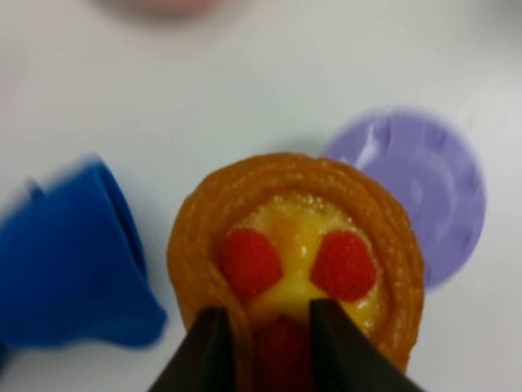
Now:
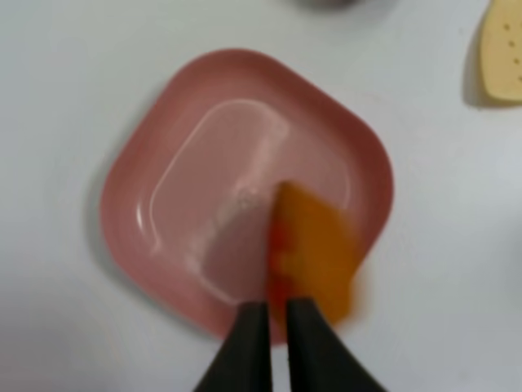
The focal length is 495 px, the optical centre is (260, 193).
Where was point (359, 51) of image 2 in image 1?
out of view
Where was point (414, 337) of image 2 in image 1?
[350, 46]
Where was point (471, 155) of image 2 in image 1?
out of view
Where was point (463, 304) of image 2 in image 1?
[405, 15]
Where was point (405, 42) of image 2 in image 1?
out of view
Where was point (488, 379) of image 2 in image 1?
[420, 93]
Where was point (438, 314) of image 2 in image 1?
[378, 24]
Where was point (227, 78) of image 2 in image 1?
out of view
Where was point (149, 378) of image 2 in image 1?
[64, 62]
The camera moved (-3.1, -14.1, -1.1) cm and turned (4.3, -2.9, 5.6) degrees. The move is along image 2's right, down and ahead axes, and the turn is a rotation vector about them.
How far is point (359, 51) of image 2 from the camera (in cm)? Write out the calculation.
Same point in image 1: out of view, so can't triangulate
Depth by eye ≈ 28.9 cm
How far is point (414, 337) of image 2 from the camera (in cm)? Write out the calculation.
Same point in image 1: (350, 46)
Lens distortion: small
Corrected for the turn = (350, 46) rotated by (-4.3, 2.9, -5.6) degrees = (361, 75)
Shift in y = 75 − 337 = -262 px
Pixels from centre = 75 − 193 = -118 px
Depth = (focal length × move down − pixels from centre × move ahead) ÷ shift = (495 × (-14.1) − (-118) × (-1.1)) ÷ (-262) = (-6979.5 − 129.8) ÷ (-262) = -7109.3 ÷ (-262) = 27.1 cm
